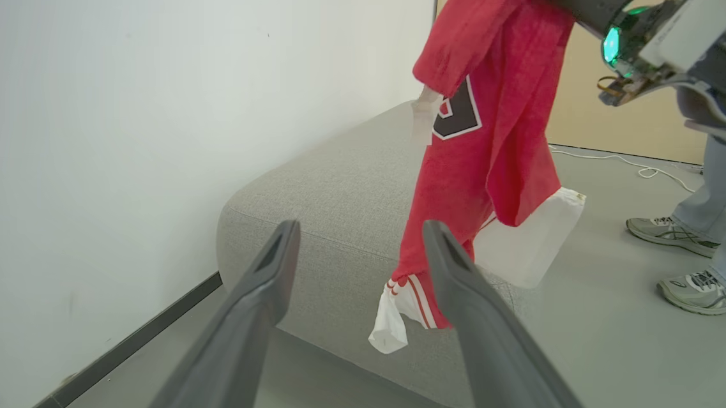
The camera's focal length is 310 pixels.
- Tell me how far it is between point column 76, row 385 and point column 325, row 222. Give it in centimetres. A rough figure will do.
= 62
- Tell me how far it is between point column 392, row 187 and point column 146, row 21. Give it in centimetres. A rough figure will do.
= 55
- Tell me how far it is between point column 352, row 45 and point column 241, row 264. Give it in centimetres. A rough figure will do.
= 92
